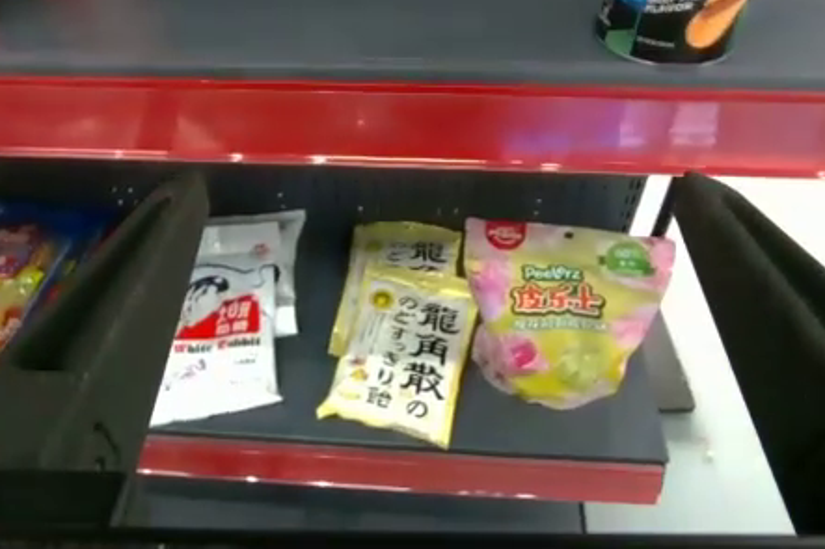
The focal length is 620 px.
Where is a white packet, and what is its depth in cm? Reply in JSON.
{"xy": [224, 335], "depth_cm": 64.8}
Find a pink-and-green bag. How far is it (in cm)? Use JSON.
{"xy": [565, 317], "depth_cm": 55.9}
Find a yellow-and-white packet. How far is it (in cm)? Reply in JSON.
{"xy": [408, 352], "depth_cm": 64.5}
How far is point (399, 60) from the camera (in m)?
0.290
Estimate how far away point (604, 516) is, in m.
1.057
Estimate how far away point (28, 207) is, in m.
0.795
